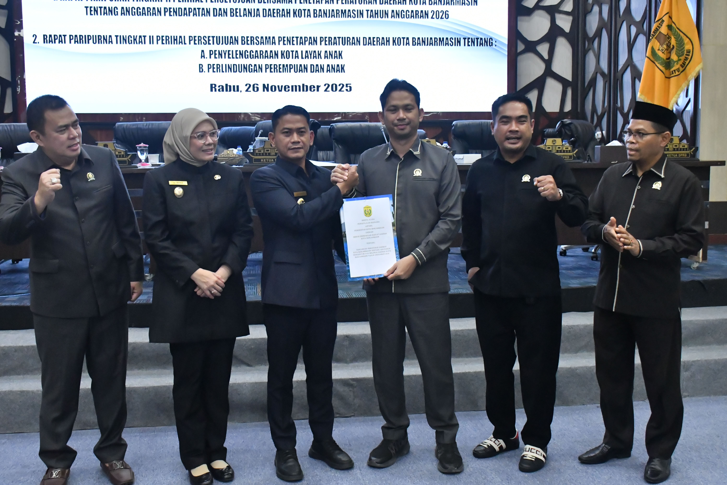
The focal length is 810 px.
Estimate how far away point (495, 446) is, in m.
3.789
